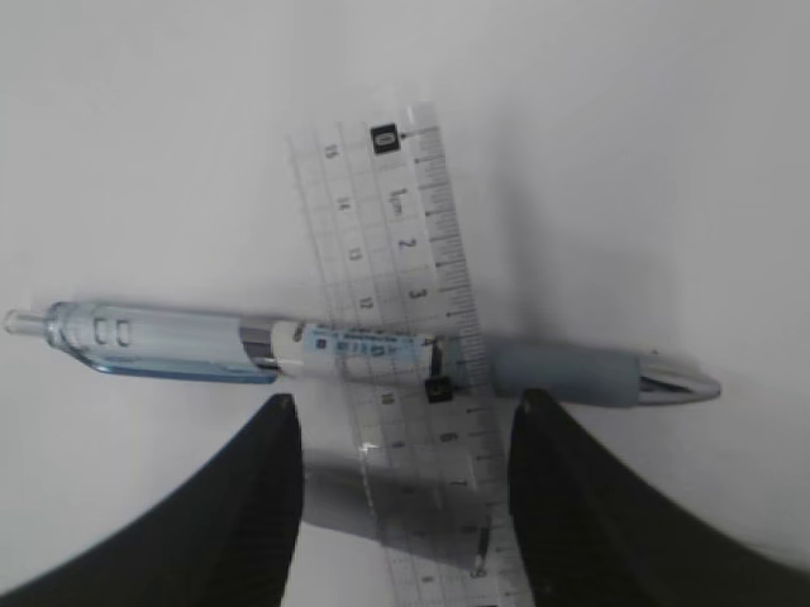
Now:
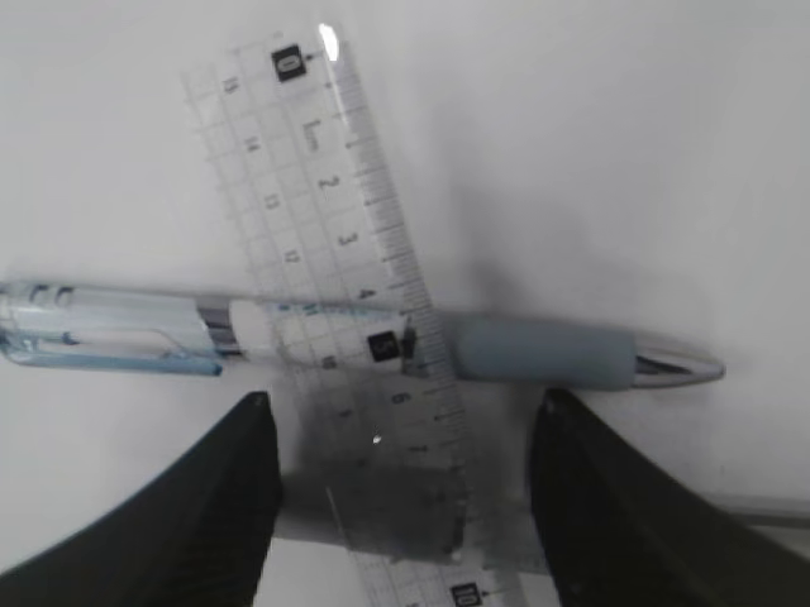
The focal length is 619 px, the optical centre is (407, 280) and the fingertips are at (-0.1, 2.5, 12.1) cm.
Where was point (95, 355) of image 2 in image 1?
[150, 367]
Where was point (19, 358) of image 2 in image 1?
[96, 367]
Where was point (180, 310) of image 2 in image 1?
[221, 329]
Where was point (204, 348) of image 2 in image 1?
[241, 362]
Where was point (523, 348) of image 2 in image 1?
[543, 369]
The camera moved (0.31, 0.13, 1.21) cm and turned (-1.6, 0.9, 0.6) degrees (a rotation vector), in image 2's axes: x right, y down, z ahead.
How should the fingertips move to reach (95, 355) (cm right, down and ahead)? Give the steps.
Same point in image 1: (150, 367)
Lens distortion: small
Corrected for the turn = (150, 367) rotated by (1.6, -0.9, -0.6) degrees = (140, 353)
Parallax in x = 140 - 95 = 45 px
Pixels from centre = 140 - 407 = -267 px
Depth = (focal length × move right - pixels from centre × move ahead) / parallax = (619 × 0.31 - (-267) × 1.21) / 45 = (191.89 - (-323.07)) / 45 = 514.96 / 45 = 11.4 cm
Right of the camera = (x - centre x) × depth / focal length = (95 - 407) × 11.4 / 619 = -5.7 cm
Down from the camera = (y - centre y) × depth / focal length = (355 - 280) × 11.4 / 619 = 1.4 cm
From the fingertips = (right, down, depth) - fingertips = (-5.7, 1.4, 11.4) - (-0.1, 2.5, 12.1) = (-5.6, -1.1, -0.7) cm
Would the fingertips close on that exact spot? no
